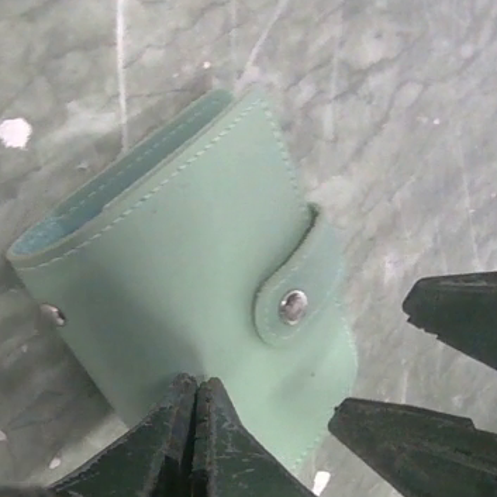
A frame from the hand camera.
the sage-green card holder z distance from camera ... 5.5 inches
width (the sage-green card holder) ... 3.0 inches
